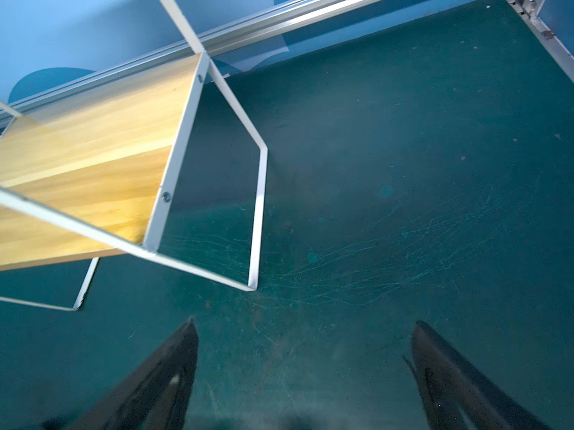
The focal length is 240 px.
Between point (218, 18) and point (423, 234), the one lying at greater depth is point (218, 18).
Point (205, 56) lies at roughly 256 millimetres from the camera.
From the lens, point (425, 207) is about 273 millimetres away.
